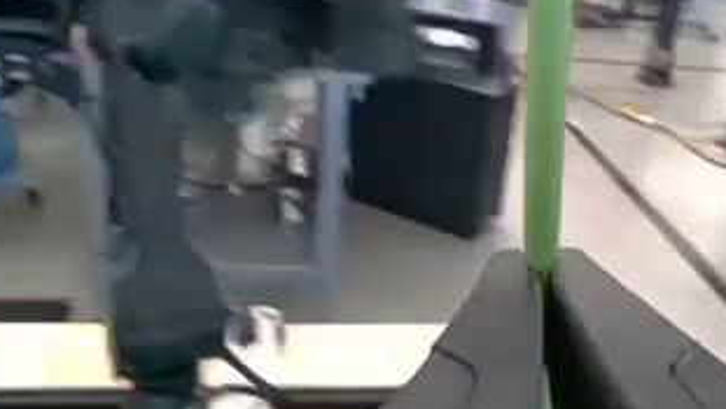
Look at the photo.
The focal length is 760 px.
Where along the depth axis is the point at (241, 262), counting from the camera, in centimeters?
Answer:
approx. 241.1 centimeters
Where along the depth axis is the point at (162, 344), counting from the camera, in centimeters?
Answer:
approx. 56.1 centimeters
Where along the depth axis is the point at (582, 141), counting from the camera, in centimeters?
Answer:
approx. 375.0 centimeters
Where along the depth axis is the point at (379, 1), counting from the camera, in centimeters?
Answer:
approx. 22.7 centimeters
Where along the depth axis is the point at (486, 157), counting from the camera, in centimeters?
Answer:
approx. 264.4 centimeters
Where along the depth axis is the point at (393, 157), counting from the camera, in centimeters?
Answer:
approx. 280.9 centimeters
